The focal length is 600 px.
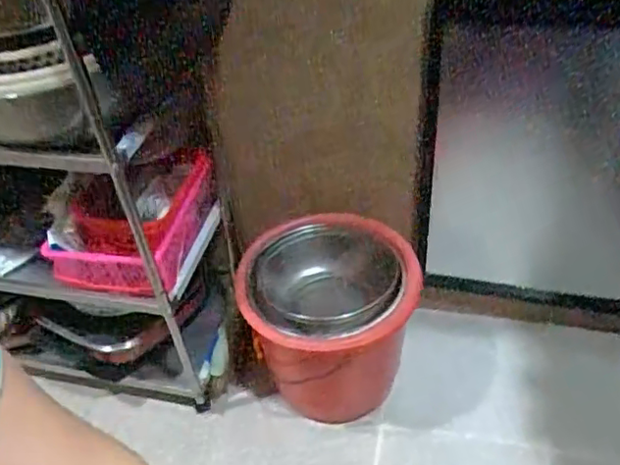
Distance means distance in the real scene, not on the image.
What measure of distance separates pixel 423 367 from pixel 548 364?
0.25 meters

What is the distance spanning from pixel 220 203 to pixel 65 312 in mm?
352

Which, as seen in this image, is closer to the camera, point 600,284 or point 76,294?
point 76,294

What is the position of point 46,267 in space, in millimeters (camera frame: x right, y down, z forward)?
(-457, 60, 1031)

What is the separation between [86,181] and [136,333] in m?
0.35

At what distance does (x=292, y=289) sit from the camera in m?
1.20

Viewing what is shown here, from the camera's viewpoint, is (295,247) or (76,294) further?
(295,247)

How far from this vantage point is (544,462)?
1130 mm

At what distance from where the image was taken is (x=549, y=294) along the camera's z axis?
126.6 cm

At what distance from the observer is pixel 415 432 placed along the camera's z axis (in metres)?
1.19

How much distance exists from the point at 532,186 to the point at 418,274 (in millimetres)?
301

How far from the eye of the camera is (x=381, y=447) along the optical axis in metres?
1.18

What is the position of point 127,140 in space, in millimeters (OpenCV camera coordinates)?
(-247, -124, 806)

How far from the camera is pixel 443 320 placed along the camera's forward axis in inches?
52.71

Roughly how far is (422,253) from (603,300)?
0.36 m

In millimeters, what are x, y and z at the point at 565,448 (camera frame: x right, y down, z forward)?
(475, 403, 1143)

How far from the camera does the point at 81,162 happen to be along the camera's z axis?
31.90 inches

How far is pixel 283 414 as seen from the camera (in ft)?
4.03

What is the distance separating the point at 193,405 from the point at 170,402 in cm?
4.9

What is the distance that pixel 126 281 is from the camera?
1.02m

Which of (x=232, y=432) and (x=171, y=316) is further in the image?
(x=232, y=432)
